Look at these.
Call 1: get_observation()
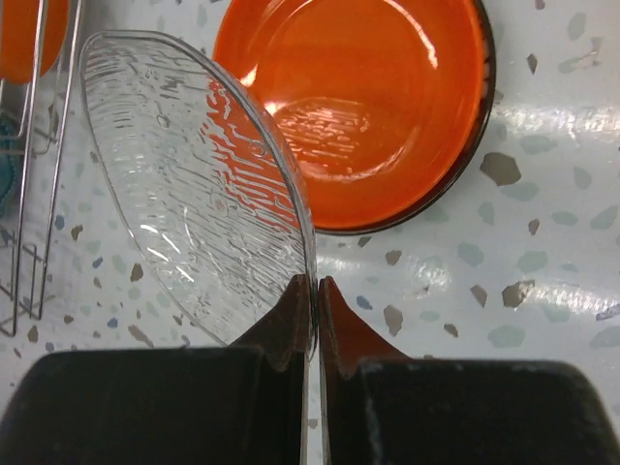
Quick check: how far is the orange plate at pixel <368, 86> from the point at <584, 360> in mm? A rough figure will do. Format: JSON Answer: {"result_mm": 192}
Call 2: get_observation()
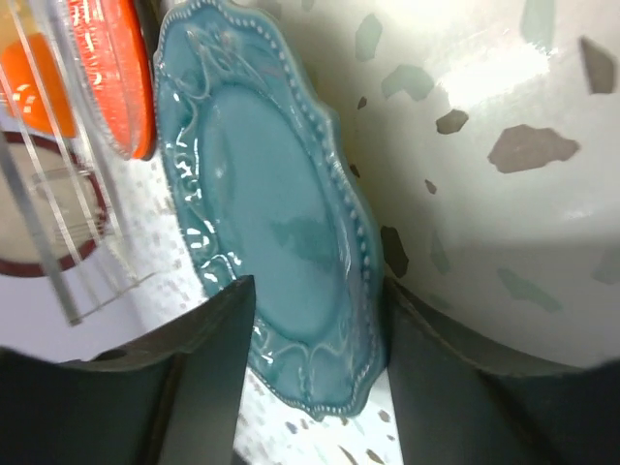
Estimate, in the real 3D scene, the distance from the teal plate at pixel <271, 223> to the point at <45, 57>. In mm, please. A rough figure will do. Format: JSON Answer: {"result_mm": 392}
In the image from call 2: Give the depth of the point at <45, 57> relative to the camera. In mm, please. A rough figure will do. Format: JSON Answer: {"result_mm": 406}
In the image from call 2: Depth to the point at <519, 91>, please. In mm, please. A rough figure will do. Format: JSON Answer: {"result_mm": 91}
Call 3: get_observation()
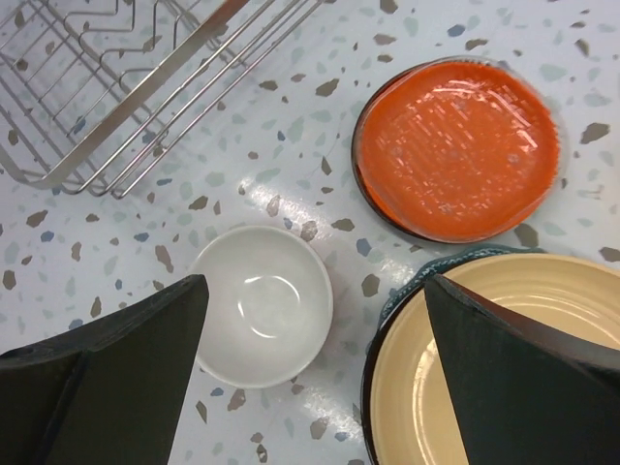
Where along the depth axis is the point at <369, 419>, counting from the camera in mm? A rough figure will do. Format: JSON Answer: {"result_mm": 239}
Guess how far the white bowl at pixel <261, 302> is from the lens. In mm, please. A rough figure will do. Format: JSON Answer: {"result_mm": 329}
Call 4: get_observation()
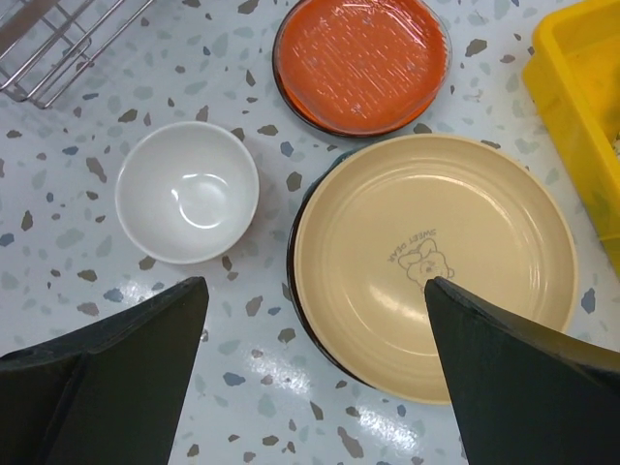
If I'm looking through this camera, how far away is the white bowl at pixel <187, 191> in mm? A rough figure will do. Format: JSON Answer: {"result_mm": 359}
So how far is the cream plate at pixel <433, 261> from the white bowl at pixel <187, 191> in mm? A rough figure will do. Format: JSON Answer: {"result_mm": 230}
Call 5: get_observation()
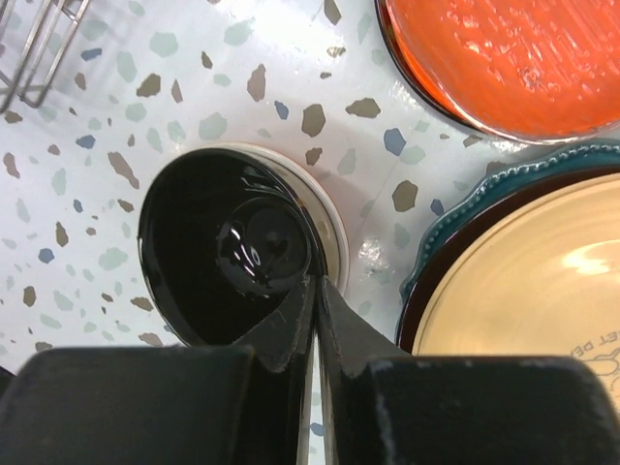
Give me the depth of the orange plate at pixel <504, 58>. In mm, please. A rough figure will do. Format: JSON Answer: {"result_mm": 181}
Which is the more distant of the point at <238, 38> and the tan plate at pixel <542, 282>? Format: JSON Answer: {"result": "point at <238, 38>"}
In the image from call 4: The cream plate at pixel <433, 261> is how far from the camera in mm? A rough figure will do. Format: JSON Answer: {"result_mm": 297}
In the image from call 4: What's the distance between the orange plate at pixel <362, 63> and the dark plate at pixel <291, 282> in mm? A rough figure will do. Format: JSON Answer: {"result_mm": 211}
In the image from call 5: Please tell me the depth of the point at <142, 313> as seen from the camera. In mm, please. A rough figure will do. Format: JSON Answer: {"result_mm": 294}
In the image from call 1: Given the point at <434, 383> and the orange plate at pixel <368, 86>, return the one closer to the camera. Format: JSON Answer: {"result": "point at <434, 383>"}
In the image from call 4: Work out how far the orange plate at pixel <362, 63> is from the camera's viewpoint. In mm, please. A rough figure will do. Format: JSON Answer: {"result_mm": 348}
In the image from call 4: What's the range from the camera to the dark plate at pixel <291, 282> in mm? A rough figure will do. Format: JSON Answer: {"result_mm": 289}
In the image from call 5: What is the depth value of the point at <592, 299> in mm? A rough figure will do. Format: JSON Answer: {"result_mm": 178}
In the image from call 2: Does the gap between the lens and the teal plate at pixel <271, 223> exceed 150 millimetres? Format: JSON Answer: {"result": true}
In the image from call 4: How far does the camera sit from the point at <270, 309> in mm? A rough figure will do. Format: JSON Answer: {"result_mm": 342}
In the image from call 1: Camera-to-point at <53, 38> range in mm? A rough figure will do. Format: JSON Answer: {"result_mm": 250}
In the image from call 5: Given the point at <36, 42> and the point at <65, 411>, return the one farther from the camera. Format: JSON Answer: {"result": "point at <36, 42>"}
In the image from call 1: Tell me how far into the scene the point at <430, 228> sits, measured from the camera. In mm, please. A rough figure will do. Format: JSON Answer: {"result_mm": 223}
